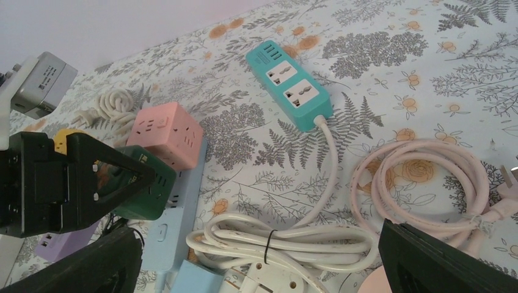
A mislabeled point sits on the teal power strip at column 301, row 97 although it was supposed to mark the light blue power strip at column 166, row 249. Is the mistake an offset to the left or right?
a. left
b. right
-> b
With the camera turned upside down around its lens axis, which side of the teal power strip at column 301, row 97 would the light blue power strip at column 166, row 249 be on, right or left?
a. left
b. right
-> b
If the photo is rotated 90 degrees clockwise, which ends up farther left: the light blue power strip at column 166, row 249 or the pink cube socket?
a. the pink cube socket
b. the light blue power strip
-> b
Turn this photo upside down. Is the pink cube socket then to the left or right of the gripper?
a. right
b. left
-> a
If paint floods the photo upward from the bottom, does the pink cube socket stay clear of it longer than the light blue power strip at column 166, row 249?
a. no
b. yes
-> b
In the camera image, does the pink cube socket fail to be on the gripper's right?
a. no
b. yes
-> b
